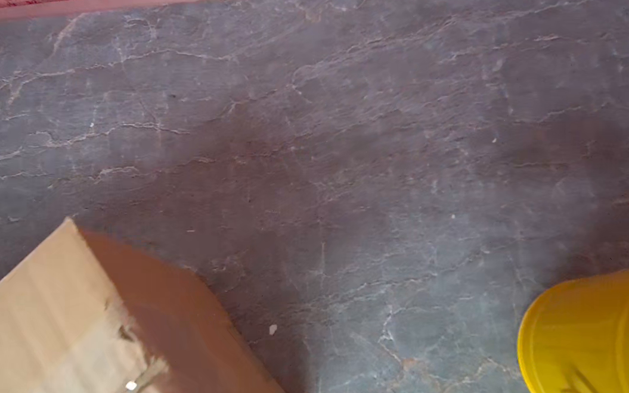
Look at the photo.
Input: Estimate how far the surface at (566, 376) lies from the surface at (377, 160) in the physical scene.
Output: Around 17.0 centimeters.
Input: The surface at (622, 128) or the surface at (566, 376): which one is nearer the camera?
Output: The surface at (566, 376).
Input: Work out how far the surface at (267, 56) is from the camera's viewpoint.
Output: Around 35.6 centimeters.
Input: Give an estimate of the distance between the surface at (622, 128) and the surface at (267, 56).
Output: Around 26.3 centimeters.
Input: Which sits closer to the camera, the surface at (424, 333) or the surface at (540, 72), in this frame?
Output: The surface at (424, 333).
Input: What's the distance from my viewpoint to the surface at (377, 160)?
Output: Around 32.3 centimeters.
Input: Along the viewing direction, how far away is the surface at (532, 192)?
Output: Around 31.0 centimeters.
